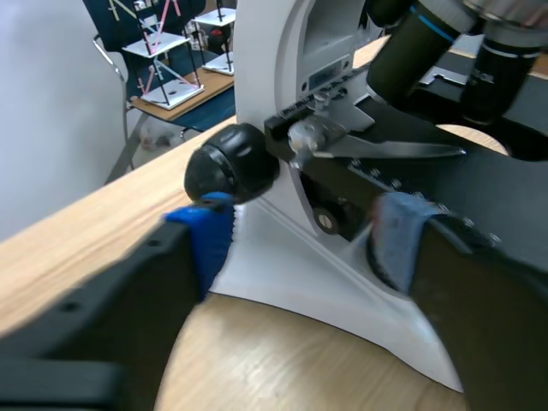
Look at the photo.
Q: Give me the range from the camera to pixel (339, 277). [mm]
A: Around 243 millimeters.
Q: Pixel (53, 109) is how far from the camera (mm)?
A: Depth: 1149 millimeters.
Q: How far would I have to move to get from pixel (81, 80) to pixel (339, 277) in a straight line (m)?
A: About 1.371 meters apart.
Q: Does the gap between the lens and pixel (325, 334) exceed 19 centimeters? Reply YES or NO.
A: YES
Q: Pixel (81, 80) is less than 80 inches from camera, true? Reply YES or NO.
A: YES
